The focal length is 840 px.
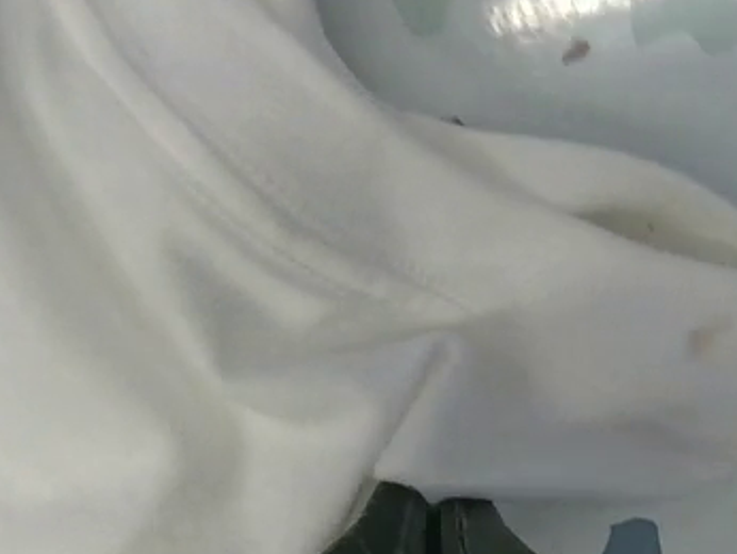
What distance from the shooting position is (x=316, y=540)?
0.148m

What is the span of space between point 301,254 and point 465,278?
0.031 m

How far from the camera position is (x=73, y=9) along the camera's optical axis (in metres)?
0.165

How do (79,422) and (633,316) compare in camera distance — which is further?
(79,422)

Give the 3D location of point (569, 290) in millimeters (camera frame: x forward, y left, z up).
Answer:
(142, -35, -2)

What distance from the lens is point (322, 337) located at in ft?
0.502

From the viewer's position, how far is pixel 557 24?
15.2 centimetres

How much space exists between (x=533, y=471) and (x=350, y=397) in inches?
1.38

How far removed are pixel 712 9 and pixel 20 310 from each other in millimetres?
139

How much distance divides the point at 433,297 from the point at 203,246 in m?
0.044

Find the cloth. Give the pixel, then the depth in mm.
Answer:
[171, 280], 162 mm

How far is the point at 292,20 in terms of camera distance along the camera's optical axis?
0.506 ft

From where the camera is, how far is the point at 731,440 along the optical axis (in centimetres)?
15.0

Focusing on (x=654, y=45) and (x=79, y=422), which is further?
(x=79, y=422)

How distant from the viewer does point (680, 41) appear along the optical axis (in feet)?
0.476

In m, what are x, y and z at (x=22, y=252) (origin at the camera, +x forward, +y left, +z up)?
(0.171, 0.067, 0.004)

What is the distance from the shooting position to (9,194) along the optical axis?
17.1 centimetres
